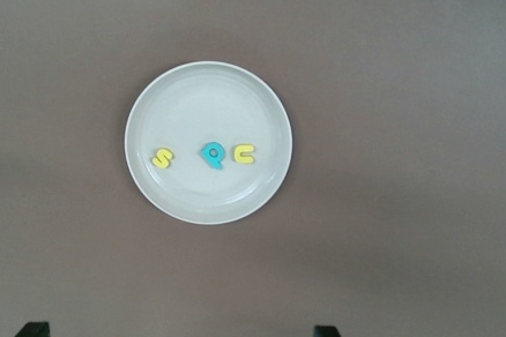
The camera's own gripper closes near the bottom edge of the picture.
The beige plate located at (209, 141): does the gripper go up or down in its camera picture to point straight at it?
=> Up.
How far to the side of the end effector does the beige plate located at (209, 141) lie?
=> Right by 0.7 cm.
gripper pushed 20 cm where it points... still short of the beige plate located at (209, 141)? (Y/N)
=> Y.
